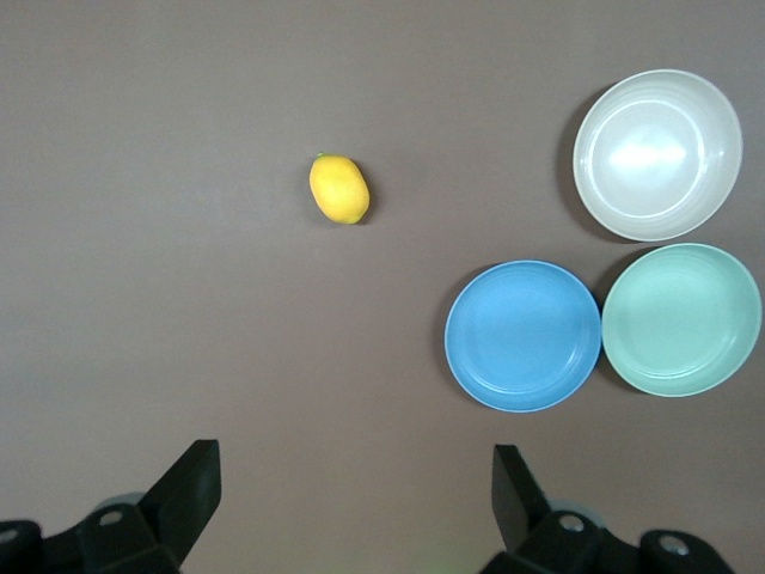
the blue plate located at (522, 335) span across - 7.9 inches
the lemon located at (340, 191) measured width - 2.4 inches
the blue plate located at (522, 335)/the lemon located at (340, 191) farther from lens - the blue plate
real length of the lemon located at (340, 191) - 3.4 inches
